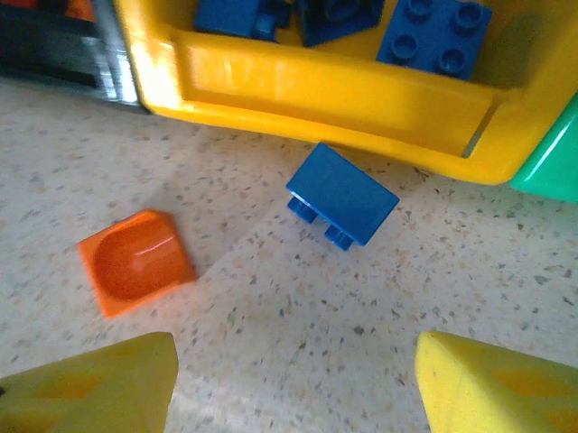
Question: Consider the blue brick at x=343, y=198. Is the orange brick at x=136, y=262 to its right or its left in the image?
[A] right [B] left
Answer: B

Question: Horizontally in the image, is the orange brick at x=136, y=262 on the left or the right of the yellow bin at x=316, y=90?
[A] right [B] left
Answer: B

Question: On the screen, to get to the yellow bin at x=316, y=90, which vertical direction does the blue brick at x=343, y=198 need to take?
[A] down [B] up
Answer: B

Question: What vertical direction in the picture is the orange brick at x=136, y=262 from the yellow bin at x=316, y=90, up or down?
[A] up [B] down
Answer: B

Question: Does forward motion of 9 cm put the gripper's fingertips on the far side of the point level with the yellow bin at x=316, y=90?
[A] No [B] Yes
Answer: B

